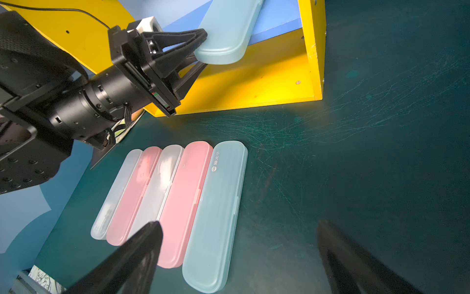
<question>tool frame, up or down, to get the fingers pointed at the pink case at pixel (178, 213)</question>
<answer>down</answer>
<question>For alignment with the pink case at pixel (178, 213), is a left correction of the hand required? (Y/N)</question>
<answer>Y</answer>
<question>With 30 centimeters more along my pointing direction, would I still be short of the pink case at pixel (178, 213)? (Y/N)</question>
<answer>N</answer>
